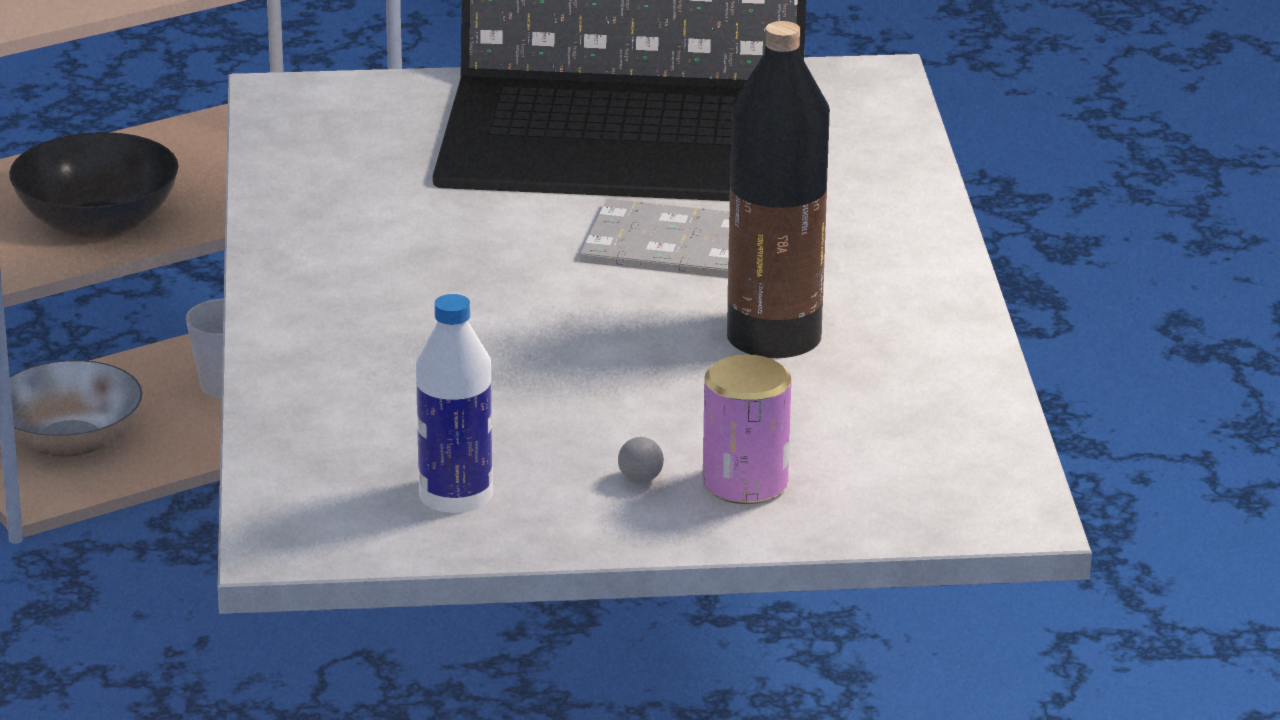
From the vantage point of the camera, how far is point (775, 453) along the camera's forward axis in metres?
3.267

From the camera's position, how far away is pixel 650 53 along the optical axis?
397.2cm

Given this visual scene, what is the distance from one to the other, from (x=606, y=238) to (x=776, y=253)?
28.2cm

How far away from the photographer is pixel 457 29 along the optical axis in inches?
221.62

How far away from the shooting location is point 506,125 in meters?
3.892

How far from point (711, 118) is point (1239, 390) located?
109.2 centimetres

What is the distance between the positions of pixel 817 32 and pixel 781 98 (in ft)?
7.405

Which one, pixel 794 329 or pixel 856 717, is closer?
pixel 794 329

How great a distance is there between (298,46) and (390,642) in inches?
61.59

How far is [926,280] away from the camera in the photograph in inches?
143.27

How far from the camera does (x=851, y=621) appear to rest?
4.272m

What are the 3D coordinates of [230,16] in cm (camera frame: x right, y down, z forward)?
(-60.5, -50.8, 566.3)

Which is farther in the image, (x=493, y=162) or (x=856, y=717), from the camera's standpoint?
(x=856, y=717)

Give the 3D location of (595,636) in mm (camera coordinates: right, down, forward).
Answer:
(-49, 306, 4242)

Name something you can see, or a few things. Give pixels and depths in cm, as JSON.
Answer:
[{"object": "bottle", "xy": [778, 203], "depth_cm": 342.8}, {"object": "ball", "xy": [640, 459], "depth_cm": 329.0}]

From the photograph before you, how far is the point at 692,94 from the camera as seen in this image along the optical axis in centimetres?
396.1

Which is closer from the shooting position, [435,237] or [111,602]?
[435,237]

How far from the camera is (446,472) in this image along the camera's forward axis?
3251 mm
